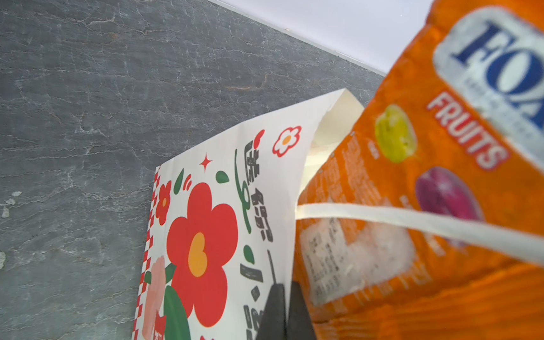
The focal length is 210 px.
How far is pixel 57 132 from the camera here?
0.30 m

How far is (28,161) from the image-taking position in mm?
277

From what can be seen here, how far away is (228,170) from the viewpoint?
140 millimetres

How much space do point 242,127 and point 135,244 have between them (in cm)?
25.5

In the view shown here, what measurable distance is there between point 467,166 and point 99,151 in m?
0.39

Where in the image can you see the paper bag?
[223,217]

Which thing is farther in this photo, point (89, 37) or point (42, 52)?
point (89, 37)

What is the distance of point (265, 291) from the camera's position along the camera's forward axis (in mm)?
97

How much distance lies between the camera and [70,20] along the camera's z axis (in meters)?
0.34

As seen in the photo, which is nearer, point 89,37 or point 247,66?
point 89,37

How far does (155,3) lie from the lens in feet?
1.35

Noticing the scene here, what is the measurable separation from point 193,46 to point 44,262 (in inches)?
14.81

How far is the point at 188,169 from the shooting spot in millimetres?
190

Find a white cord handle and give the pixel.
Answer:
(434,227)

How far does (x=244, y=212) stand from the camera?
0.12 m

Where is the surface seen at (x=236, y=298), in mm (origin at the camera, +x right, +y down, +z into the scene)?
(-18, 62, 111)

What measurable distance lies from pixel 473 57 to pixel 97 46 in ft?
1.52

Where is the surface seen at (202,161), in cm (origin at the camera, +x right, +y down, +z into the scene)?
(-5.5, -0.6, 17.3)

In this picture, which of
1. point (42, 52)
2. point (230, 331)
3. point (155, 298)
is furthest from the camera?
point (42, 52)
